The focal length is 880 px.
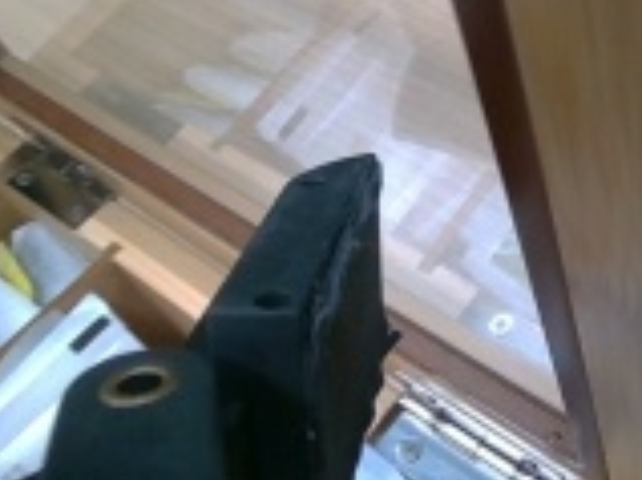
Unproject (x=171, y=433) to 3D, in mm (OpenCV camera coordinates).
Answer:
(-9, 12, 61)

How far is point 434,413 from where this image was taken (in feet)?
0.562

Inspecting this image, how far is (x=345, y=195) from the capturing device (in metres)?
0.079

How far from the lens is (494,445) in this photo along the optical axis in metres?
0.164

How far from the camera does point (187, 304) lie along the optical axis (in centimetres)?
20.4

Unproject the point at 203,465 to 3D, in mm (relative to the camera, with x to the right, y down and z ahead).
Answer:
(-7, 14, 58)

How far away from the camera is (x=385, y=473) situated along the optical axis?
0.562 feet

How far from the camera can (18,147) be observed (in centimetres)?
25.4

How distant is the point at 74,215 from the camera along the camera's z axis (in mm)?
234

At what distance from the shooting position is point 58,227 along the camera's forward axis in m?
0.243

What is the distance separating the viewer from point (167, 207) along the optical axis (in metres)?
0.218
